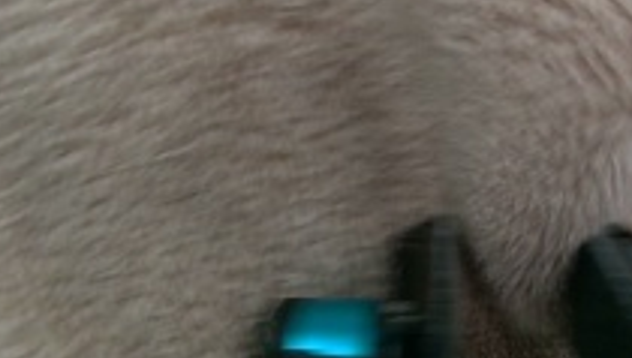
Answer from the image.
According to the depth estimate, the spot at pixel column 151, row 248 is 113 mm from the camera.
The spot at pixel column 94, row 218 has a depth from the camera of 115 mm.
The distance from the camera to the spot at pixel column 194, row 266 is 112 mm.
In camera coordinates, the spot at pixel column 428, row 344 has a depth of 75 mm.
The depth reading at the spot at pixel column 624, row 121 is 97 mm.
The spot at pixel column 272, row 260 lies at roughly 111 mm from the camera.
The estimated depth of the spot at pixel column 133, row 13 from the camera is 116 mm.
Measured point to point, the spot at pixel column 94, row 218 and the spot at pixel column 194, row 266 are 18 mm apart.
